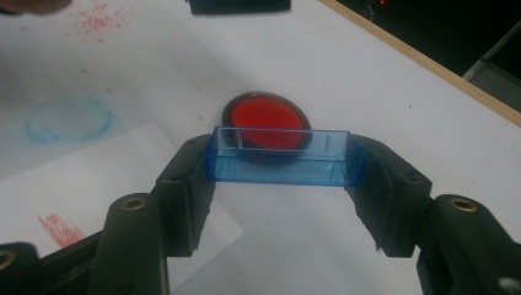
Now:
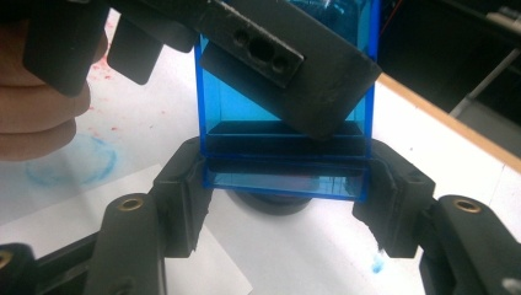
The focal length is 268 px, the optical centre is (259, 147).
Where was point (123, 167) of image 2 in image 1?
[119, 126]
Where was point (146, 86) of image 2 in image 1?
[139, 49]
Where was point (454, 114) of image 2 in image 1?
[466, 77]
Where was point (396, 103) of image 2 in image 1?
[398, 62]
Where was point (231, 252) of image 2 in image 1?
[224, 202]
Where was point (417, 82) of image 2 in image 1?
[428, 46]
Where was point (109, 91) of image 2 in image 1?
[103, 54]
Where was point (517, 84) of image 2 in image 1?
out of view
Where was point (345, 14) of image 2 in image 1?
out of view
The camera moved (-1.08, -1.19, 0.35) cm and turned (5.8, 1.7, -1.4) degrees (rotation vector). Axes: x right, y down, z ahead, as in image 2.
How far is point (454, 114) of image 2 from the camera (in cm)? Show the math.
Match in image 1: (466, 77)
Lens distortion: small
With the camera's turn undone = (466, 77) rotated by (-5.8, -1.7, 1.4) degrees = (451, 111)
Parallax in x = 451 - 454 = -3 px, too small to triangulate
Depth by eye ≈ 140.3 cm
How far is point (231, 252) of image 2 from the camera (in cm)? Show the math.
Match in image 1: (224, 202)
Lens distortion: small
With the camera's turn undone = (224, 202) rotated by (-5.8, -1.7, 1.4) degrees = (213, 230)
Parallax in y = 230 - 252 = -22 px
Pixels from centre = 230 - 147 = 83 px
Depth = (focal length * move down - pixels from centre * move ahead) / parallax = (268 * (-1.19) - 83 * 0.35) / (-22) = (-318.92 - 29.05) / (-22) = -347.97 / (-22) = 15.8 cm
